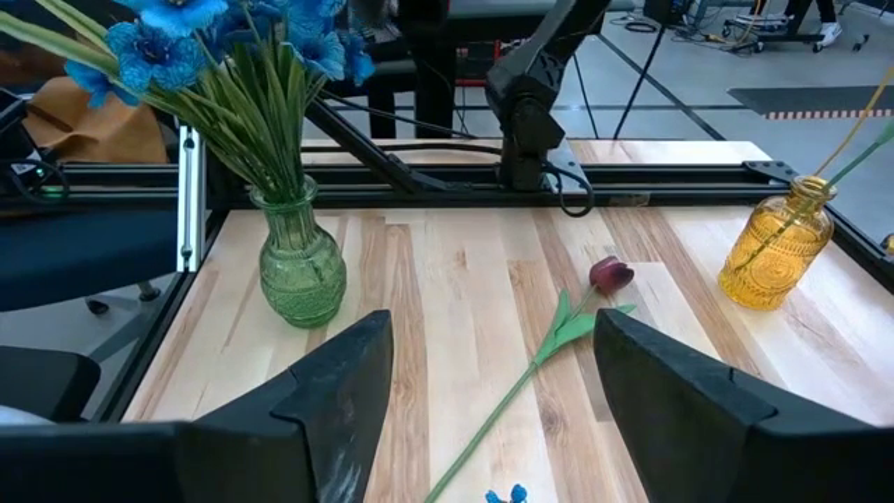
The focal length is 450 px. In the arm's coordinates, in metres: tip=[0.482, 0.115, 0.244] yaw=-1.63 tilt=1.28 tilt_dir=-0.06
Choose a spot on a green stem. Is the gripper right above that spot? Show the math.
Green stem: pixel (449, 475)
Spot straight below the gripper: below the picture
Gap right in the picture ≈ -0.011 m
Gap up in the picture ≈ 0.082 m
Picture right, in the arm's axes = (cos(yaw), sin(yaw)) = (cos(-1.63), sin(-1.63)) = (-0.059, -0.998)
Picture up, in the arm's axes = (-sin(yaw), cos(yaw)) = (0.998, -0.059)
Move = gap right · picture right + gap up · picture up = -0.011 · (-0.059, -0.998) + 0.082 · (0.998, -0.059) = (0.082, 0.006) m
New position = tip + move = (0.482, 0.115) + (0.082, 0.006) = (0.564, 0.121) m
Distance to move = √(0.082² + 0.006²) = 0.082 m
Lined up (within 0.02 m)? 0.082 ≥ 0.02, so no
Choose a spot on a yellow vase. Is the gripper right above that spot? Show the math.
Yellow vase: pixel (771, 257)
Spot straight below the gripper: below the picture
Gap right in the picture ≈ 0.288 m
Gap up in the picture ≈ 0.258 m
Picture right, in the arm's axes = (cos(yaw), sin(yaw)) = (cos(-1.63), sin(-1.63)) = (-0.059, -0.998)
Picture up, in the arm's axes = (-sin(yaw), cos(yaw)) = (0.998, -0.059)
Move = gap right · picture right + gap up · picture up = 0.288 · (-0.059, -0.998) + 0.258 · (0.998, -0.059) = (0.240, -0.303) m
New position = tip + move = (0.482, 0.115) + (0.240, -0.303) = (0.722, -0.188) m
Distance to move = √(0.240² + (-0.303)²) = 0.387 m
Lined up (within 0.02 m)? 0.387 ≥ 0.02, so no
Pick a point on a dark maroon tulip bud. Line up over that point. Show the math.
Dark maroon tulip bud: pixel (609, 271)
Spot straight below the gripper: below the picture
Gap right in the picture ≈ 0.144 m
Gap up in the picture ≈ 0.268 m
Picture right, in the arm's axes = (cos(yaw), sin(yaw)) = (cos(-1.63), sin(-1.63)) = (-0.059, -0.998)
Picture up, in the arm's axes = (-sin(yaw), cos(yaw)) = (0.998, -0.059)
Move = gap right · picture right + gap up · picture up = 0.144 · (-0.059, -0.998) + 0.268 · (0.998, -0.059) = (0.259, -0.160) m
New position = tip + move = (0.482, 0.115) + (0.259, -0.160) = (0.741, -0.045) m
Distance to move = √(0.259² + (-0.160)²) = 0.304 m
Lined up already (within 0.02 m)? 0.304 ≥ 0.02, so no
